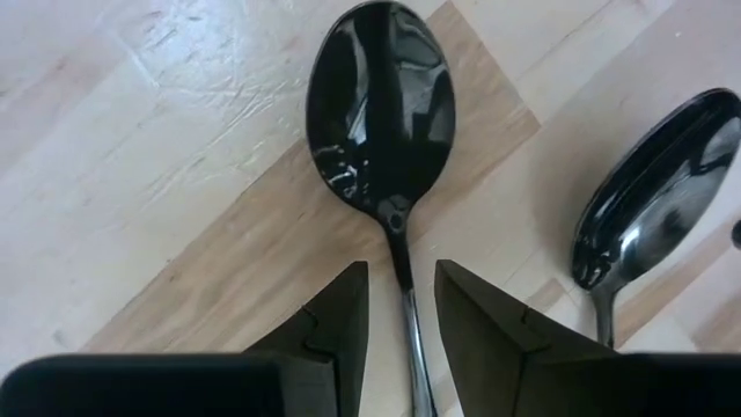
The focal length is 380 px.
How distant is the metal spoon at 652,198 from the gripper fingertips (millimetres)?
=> 72 mm
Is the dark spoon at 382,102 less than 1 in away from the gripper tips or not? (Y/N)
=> N
